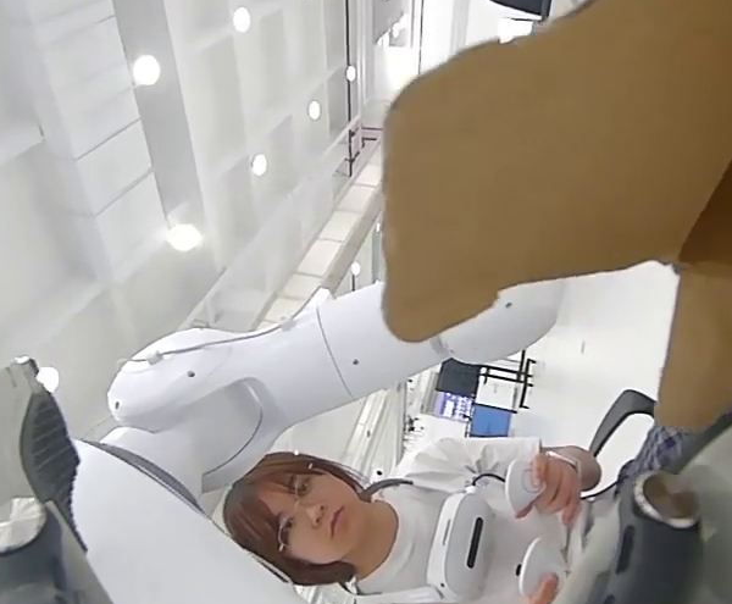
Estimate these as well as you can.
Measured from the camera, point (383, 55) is 6.6 m away.
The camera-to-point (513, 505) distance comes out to 0.8 m.
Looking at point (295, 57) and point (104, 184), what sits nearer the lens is point (104, 184).
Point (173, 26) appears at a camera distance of 4.7 m.
